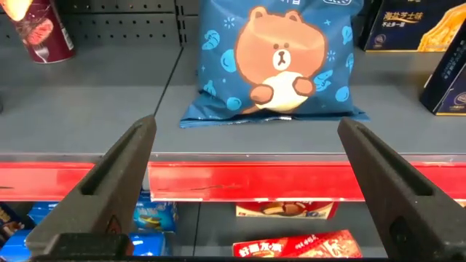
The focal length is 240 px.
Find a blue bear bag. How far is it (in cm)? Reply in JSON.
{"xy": [277, 55], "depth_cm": 22.3}
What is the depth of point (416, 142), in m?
0.242
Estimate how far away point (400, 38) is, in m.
0.403
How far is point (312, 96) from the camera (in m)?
0.241
